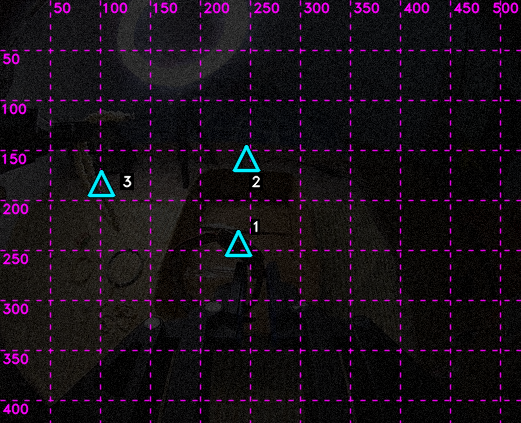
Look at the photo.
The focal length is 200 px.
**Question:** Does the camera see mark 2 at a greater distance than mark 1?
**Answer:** yep

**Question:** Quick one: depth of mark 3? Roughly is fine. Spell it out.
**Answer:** four hundred fourteen millimetres

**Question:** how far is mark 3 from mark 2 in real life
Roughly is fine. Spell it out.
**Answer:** four hundred five millimetres

